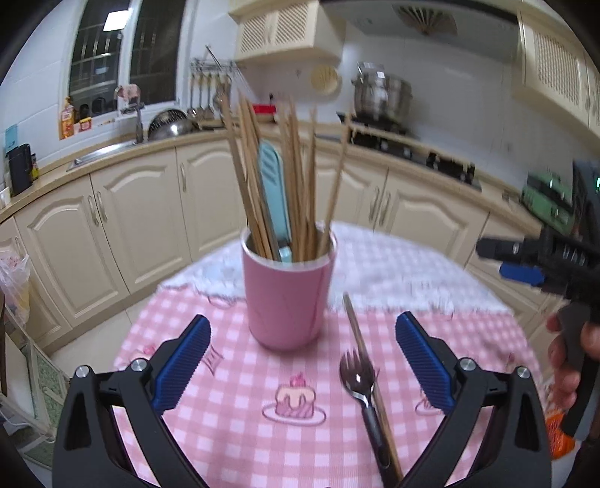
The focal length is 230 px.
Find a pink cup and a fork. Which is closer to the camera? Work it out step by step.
Pink cup: at (286, 295), depth ≈ 17.5 cm
Fork: at (357, 373), depth ≈ 19.8 cm
Comparison: 17.5 < 19.8
Closer to the camera: pink cup
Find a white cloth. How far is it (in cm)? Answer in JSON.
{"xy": [384, 271], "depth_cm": 33.7}
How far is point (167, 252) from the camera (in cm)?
108.3
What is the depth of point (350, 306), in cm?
27.4
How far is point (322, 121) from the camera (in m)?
1.439
